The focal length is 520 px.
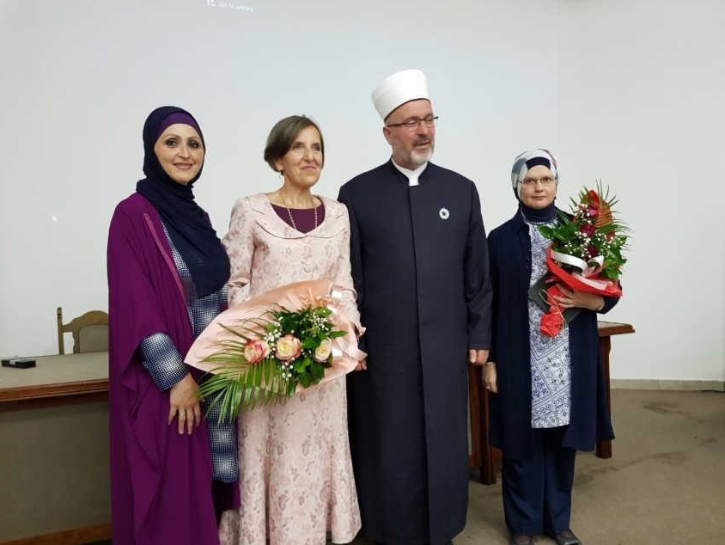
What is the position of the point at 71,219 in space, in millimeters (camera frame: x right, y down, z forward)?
(-1975, -359, 3529)

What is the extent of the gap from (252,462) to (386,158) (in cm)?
330

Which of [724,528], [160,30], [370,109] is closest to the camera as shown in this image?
[724,528]

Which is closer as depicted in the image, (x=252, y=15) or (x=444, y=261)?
(x=444, y=261)

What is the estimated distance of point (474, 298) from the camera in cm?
208

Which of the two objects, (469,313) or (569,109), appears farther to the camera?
(569,109)

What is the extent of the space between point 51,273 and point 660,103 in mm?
5428

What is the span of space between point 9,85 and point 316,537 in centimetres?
340

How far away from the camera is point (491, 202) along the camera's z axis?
4.95 metres

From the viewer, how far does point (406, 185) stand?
2.06 metres

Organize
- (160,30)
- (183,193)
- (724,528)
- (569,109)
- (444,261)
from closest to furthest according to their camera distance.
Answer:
(183,193), (444,261), (724,528), (160,30), (569,109)

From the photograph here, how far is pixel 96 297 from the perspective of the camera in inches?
144

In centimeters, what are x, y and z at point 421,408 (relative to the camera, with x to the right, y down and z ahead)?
(22, 51, 196)

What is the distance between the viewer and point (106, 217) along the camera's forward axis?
11.9ft

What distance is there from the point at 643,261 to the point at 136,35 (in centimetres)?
482

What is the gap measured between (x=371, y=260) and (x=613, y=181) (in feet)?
13.3

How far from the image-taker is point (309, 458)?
5.70 ft

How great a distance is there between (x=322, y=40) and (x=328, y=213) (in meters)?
2.82

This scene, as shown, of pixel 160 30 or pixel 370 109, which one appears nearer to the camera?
pixel 160 30

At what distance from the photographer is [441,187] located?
6.81ft

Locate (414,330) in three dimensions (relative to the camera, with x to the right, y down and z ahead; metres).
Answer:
(0.20, 0.22, 1.96)

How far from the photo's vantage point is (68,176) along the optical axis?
11.5ft

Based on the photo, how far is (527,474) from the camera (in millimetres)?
2150
